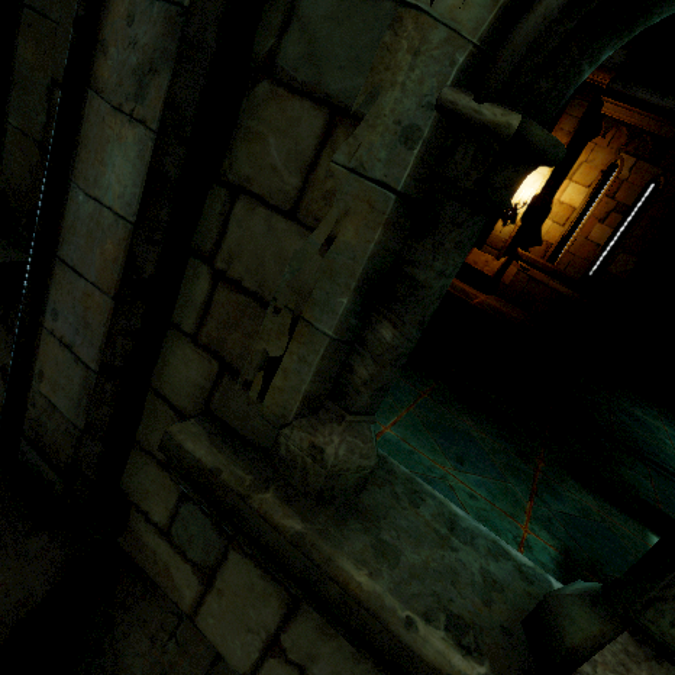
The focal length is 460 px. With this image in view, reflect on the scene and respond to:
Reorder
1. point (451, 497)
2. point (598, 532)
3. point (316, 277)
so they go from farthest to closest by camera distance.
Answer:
point (598, 532)
point (451, 497)
point (316, 277)

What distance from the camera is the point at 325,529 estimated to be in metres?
1.40

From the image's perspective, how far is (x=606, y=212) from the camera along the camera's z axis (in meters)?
11.2

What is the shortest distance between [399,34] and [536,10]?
1.04ft

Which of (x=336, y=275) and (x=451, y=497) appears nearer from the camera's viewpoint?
(x=336, y=275)

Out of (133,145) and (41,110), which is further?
(41,110)

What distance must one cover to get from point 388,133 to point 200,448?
1084 mm

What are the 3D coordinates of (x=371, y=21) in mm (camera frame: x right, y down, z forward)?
(84, -798, 1185)

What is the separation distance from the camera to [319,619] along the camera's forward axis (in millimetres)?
1590

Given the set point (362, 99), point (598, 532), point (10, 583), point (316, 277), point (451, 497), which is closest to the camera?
point (362, 99)

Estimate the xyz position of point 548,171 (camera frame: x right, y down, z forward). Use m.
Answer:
(4.98, -3.92, 11.18)

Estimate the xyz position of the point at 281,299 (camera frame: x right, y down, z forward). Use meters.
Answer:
(-0.18, -0.12, 1.44)

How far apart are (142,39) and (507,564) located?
6.70 ft

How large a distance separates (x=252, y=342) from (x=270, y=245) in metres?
0.32

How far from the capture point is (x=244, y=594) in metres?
1.74

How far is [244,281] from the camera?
4.90 feet

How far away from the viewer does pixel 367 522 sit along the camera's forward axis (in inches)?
59.2

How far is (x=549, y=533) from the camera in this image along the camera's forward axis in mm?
3713

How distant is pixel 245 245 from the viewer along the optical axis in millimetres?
1474

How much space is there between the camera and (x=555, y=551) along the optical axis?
3541 millimetres

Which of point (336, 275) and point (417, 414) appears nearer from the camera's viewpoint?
point (336, 275)

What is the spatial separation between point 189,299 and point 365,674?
1407 millimetres

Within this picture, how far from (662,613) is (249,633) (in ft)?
4.51
